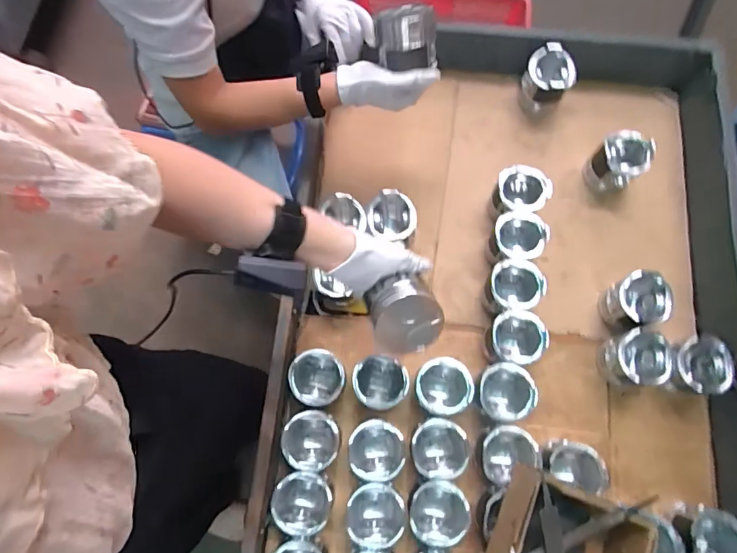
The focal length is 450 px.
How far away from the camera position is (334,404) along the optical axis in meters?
0.736

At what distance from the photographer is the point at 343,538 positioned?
686 millimetres

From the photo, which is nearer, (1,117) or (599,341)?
(1,117)

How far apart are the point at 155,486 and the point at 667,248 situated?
839 millimetres

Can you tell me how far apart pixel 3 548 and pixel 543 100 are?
0.913 meters

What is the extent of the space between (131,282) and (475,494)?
1.120 m

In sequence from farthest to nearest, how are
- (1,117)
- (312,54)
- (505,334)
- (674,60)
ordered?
(674,60) → (505,334) → (312,54) → (1,117)

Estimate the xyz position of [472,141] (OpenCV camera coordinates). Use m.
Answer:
(0.198, -0.257, 0.857)

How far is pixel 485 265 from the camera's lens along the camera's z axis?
0.793m

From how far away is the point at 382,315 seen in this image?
1.699 feet

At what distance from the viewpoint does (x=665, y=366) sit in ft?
2.188

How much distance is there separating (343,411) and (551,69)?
708mm

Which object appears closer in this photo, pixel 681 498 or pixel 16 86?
pixel 16 86

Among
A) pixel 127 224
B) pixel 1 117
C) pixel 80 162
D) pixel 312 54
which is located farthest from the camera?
pixel 312 54

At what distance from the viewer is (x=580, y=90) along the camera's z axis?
2.883ft

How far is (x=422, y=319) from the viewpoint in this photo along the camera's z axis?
521mm

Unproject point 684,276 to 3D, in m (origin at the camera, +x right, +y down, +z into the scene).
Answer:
(0.538, 0.001, 0.763)

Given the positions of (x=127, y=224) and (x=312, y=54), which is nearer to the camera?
(x=127, y=224)

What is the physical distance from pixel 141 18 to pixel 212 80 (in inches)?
4.15

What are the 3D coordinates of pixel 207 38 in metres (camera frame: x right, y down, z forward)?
(-0.218, -0.322, 0.606)

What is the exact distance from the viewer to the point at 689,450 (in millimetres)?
693

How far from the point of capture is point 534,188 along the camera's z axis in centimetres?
76.5

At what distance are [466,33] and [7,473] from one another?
2.926ft
